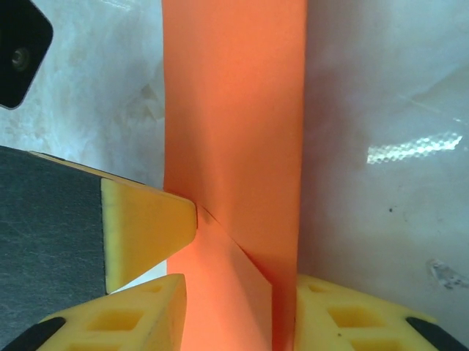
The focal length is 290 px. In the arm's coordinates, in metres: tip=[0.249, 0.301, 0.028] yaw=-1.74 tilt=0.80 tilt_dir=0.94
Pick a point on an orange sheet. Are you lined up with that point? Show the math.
Orange sheet: at (235, 53)
Where the gripper would land if lowered straight down: (244, 282)
Error right in the image ≈ -0.007 m
Error up in the image ≈ 0.076 m
Image right, in the arm's axes = (cos(yaw), sin(yaw)) = (cos(-1.74), sin(-1.74)) = (-0.168, -0.986)
Image up, in the arm's axes = (-sin(yaw), cos(yaw)) = (0.986, -0.168)
Move = error right × image right + error up × image up = -0.007 × (-0.168, -0.986) + 0.076 × (0.986, -0.168) = (0.076, -0.006) m
Target = tip + move = (0.249, 0.301) + (0.076, -0.006) = (0.325, 0.295) m
Distance to move = √(0.076² + (-0.006)²) = 0.076 m
Lined up (within 0.02 m)? 0.076 ≥ 0.02, so no
